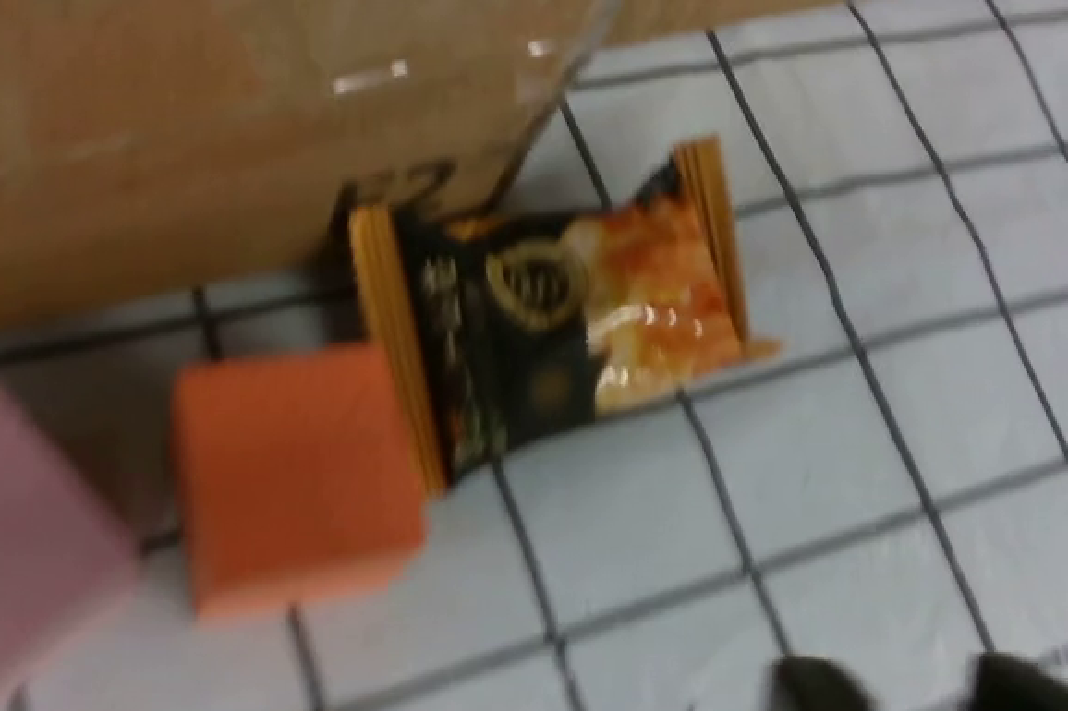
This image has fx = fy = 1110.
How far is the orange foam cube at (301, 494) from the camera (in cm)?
21.0
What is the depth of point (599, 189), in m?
0.270
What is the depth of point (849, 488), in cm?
26.0
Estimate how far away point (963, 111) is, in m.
0.310
